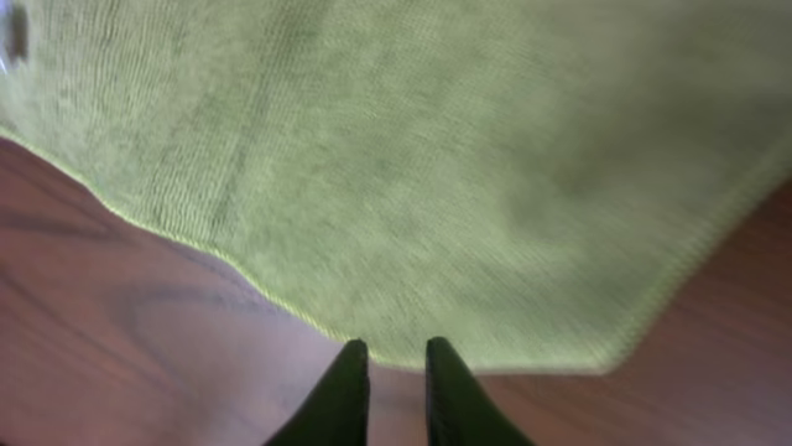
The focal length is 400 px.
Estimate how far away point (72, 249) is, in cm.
19.7
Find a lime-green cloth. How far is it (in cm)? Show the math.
Location: (465, 167)
Opposite edges: (87, 185), (775, 185)
Apparent size = 775 - 87 = 688 px
True size ~ 26.4 cm
Depth = focal length * true size / apparent size = 400 * 26.4 / 688 = 15.3 cm
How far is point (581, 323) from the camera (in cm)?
15.1
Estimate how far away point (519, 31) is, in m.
0.12
